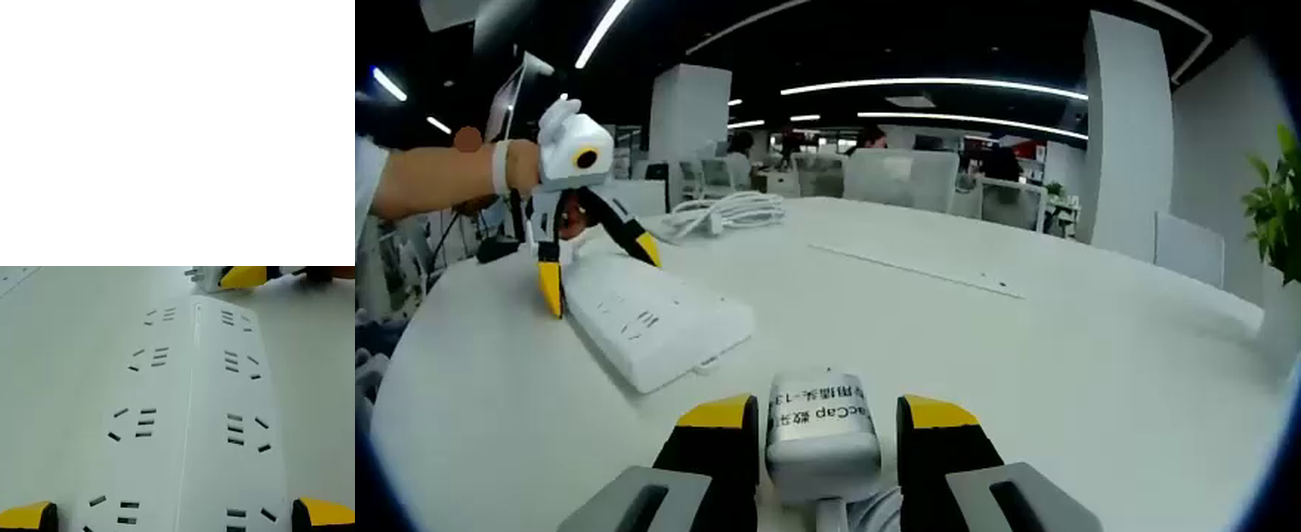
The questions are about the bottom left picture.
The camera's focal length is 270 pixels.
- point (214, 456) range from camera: 10.2 cm
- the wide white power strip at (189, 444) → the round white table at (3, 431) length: 12.4 cm
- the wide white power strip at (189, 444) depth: 10.3 cm
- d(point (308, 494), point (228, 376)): 7.6 cm
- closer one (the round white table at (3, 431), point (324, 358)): The round white table at (3, 431)
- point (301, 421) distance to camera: 15.7 cm
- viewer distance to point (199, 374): 12.8 cm
